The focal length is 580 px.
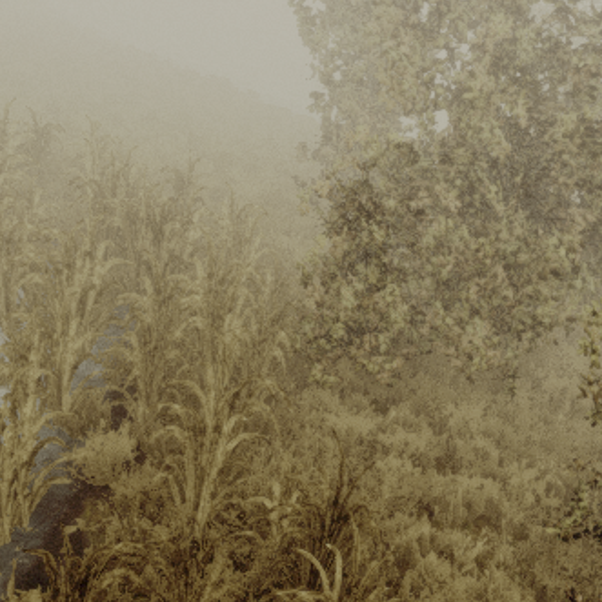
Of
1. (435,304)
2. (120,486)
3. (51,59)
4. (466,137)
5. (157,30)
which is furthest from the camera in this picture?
(157,30)

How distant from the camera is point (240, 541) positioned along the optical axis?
5.17 meters

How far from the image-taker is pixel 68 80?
65.0ft

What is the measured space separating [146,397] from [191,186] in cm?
522

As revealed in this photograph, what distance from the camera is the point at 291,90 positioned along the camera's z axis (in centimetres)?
3273

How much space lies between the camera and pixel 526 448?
688 cm

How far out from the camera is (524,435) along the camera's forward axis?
682 cm

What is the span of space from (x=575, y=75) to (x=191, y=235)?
204 inches

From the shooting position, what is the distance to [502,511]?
6105 mm

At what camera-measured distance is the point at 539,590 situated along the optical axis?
5.45 meters

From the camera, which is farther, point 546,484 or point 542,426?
point 542,426

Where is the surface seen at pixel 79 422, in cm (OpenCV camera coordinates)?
(-224, 120, 606)

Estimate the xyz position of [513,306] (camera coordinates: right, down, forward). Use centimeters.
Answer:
(243, 3, 660)

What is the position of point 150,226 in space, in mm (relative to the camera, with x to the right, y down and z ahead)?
(-2011, -1033, 7778)

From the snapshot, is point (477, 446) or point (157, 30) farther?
point (157, 30)

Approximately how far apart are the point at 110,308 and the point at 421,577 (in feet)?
14.7

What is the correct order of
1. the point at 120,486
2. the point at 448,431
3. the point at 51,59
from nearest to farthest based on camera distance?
the point at 120,486, the point at 448,431, the point at 51,59

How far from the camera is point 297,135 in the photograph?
18924mm

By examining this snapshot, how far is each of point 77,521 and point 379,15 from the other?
641 centimetres

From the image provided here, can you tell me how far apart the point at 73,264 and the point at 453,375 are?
5222 millimetres

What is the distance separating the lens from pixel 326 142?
12083mm

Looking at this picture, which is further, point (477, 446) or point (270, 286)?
point (270, 286)
